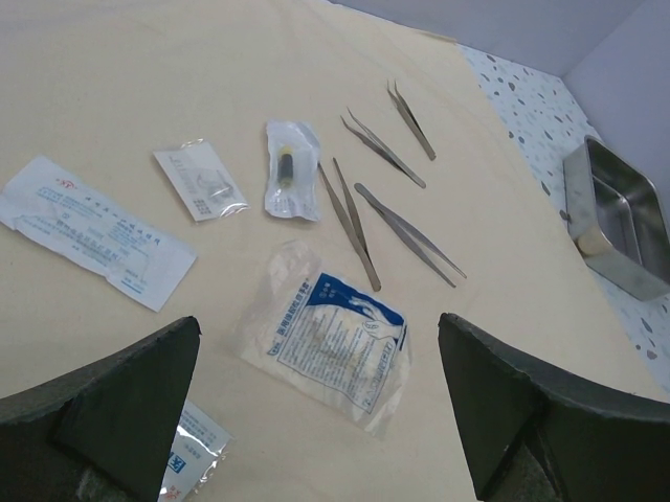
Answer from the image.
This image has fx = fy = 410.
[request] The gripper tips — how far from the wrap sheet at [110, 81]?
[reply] about 29.4 centimetres
